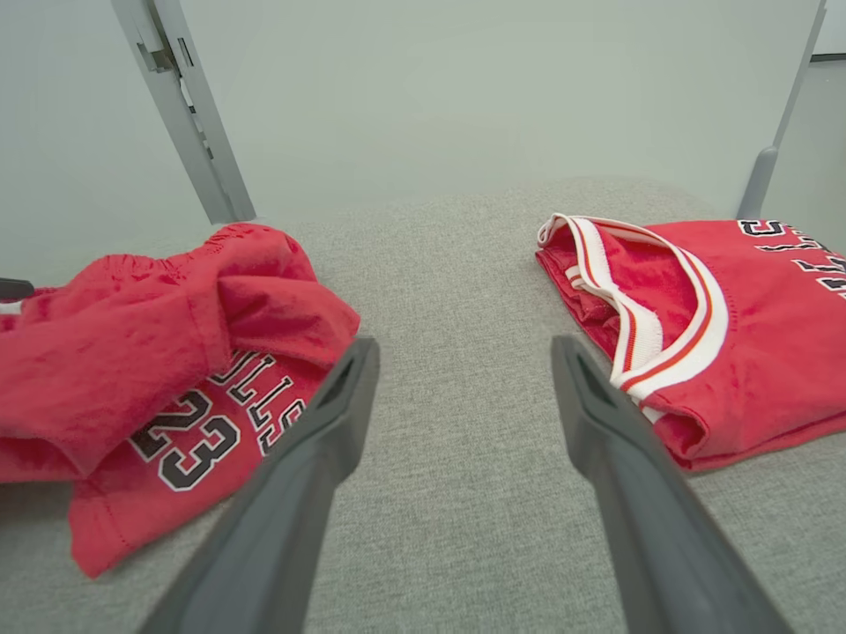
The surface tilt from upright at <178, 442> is 65 deg.
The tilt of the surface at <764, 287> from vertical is 85 deg.
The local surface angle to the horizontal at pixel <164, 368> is 62 deg.
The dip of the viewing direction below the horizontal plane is 42 deg.
